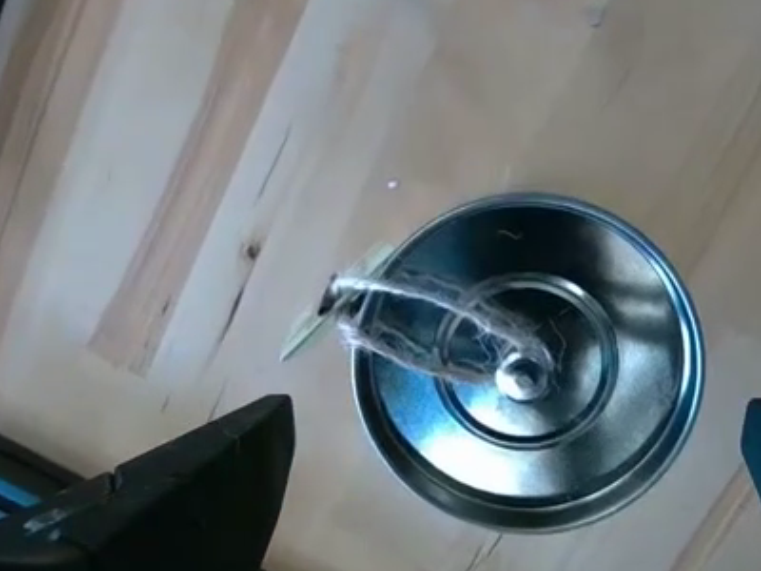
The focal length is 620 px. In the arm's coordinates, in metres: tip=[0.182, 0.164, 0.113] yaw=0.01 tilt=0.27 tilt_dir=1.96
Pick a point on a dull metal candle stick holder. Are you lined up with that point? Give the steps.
Dull metal candle stick holder: pixel (522, 381)
Where the gripper would land: (527, 409)
Offset right in the image ≈ -0.001 m
Offset up in the image ≈ 0.006 m
Image right, in the arm's axes = (cos(yaw), sin(yaw)) = (cos(0.01), sin(0.01)) = (1.000, 0.010)
Image up, in the arm's axes = (-sin(yaw), cos(yaw)) = (-0.010, 1.000)
Move = offset right * image right + offset up * image up = -0.001 * (1.000, 0.010) + 0.006 * (-0.010, 1.000) = (-0.001, 0.006) m
Target = tip + move = (0.182, 0.164) + (-0.001, 0.006) = (0.181, 0.170) m
Length of the move = sqrt((-0.001)^2 + 0.006^2) = 0.006 m
Lined up (within 0.02 m)? 0.006 < 0.02, so yes
